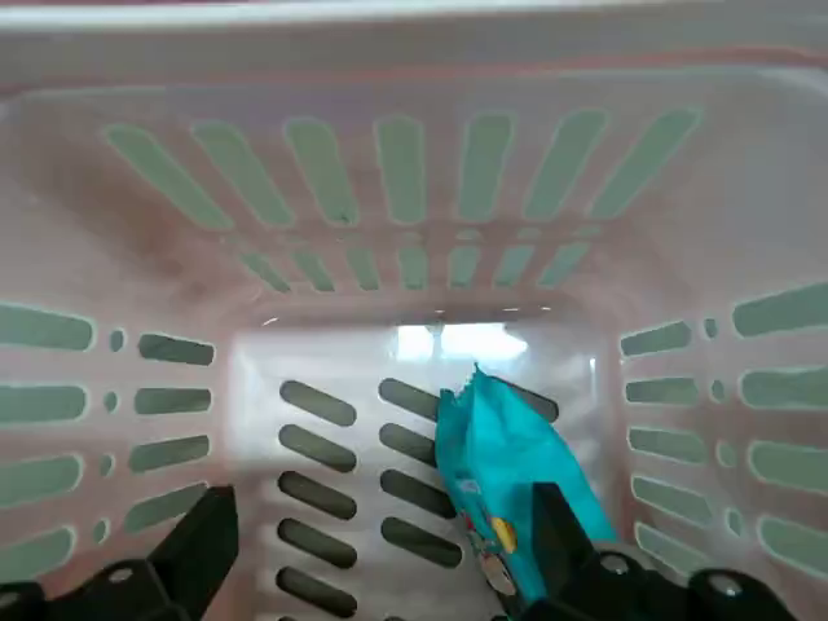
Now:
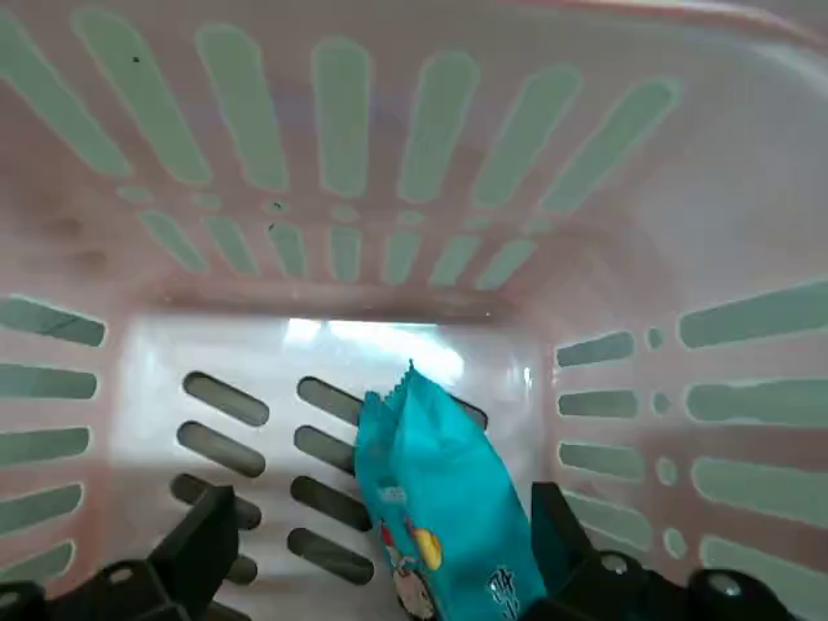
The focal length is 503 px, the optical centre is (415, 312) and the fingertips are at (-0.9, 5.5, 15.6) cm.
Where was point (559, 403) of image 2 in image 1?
[626, 390]
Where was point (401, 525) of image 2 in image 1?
[480, 513]
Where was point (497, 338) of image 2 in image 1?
[563, 330]
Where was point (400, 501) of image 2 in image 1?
[476, 492]
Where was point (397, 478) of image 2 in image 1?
[471, 471]
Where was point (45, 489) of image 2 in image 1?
[178, 489]
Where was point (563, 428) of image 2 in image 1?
[631, 414]
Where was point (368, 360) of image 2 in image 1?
[443, 359]
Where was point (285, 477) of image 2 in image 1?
[374, 471]
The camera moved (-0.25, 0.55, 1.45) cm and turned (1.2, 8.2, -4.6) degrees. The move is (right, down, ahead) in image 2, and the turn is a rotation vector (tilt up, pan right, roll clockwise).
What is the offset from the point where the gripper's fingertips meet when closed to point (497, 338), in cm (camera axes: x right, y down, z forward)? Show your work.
Same point in image 1: (563, 330)
Lens distortion: small, but there's too little parallax to triangulate reliably
Estimated depth: about 19.5 cm
Right of the camera = (x - centre x) * depth / focal length = (497 - 415) * 19.5 / 503 = 3.2 cm
Down from the camera = (y - centre y) * depth / focal length = (338 - 312) * 19.5 / 503 = 1.0 cm
Offset = (right, down, depth) - fingertips = (3.2, 1.0, 19.5) - (-0.9, 5.5, 15.6) = (4.1, -4.5, 3.9) cm
If I closed now, would that point be between the fingertips? no
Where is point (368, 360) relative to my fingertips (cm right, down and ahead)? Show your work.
Same point in image 1: (443, 359)
Lens distortion: small
Without the rotation = (443, 359) rotated by (-1.2, -8.2, 4.6) degrees = (367, 369)
Parallax in y = 369 - 360 = 9 px, too small to triangulate
Estimated depth: about 19.2 cm
Right of the camera = (x - centre x) * depth / focal length = (368 - 415) * 19.2 / 503 = -1.8 cm
Down from the camera = (y - centre y) * depth / focal length = (360 - 312) * 19.2 / 503 = 1.8 cm
Offset = (right, down, depth) - fingertips = (-1.8, 1.8, 19.2) - (-0.9, 5.5, 15.6) = (-0.9, -3.7, 3.6) cm
If I closed now, would that point be between the fingertips? no
